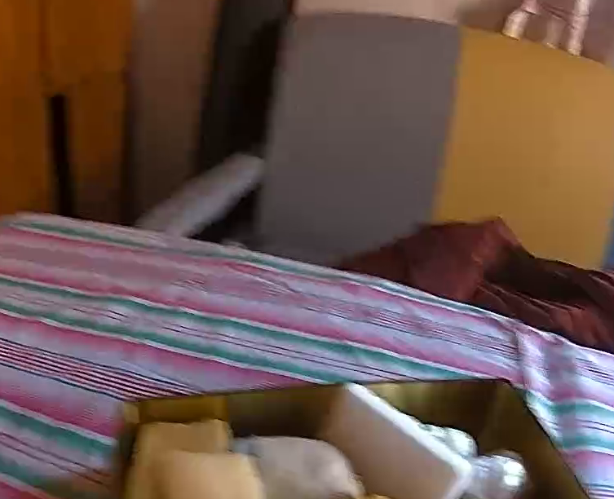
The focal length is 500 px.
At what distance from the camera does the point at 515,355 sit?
0.462 m

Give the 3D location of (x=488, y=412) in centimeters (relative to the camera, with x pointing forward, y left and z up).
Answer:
(34.2, -13.6, -11.6)

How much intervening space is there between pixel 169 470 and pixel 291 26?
1.032m

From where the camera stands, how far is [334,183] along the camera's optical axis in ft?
3.467

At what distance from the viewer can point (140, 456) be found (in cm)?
26.9

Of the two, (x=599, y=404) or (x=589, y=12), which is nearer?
(x=599, y=404)

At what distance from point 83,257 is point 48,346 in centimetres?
18.7

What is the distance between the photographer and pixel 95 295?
0.502m

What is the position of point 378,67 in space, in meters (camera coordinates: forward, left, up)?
(1.005, -0.149, 0.389)

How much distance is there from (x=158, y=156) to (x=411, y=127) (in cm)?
78.8

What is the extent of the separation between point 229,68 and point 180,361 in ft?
2.921

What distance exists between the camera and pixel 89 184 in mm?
1264

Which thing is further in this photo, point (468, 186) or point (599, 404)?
point (468, 186)

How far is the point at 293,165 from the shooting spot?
107.4cm

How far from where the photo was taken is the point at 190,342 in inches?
17.24

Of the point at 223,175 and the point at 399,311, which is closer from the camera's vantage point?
the point at 399,311

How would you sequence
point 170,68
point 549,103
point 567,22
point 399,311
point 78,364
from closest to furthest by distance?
point 78,364
point 399,311
point 549,103
point 567,22
point 170,68

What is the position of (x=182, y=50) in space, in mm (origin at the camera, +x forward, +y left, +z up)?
(1325, 340, 582)

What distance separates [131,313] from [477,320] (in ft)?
1.178

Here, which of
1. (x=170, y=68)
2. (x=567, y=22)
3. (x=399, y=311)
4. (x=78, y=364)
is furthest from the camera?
(x=170, y=68)

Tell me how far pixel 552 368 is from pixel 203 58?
3.966 feet

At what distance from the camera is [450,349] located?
46.1 centimetres

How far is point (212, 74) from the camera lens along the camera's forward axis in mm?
1155
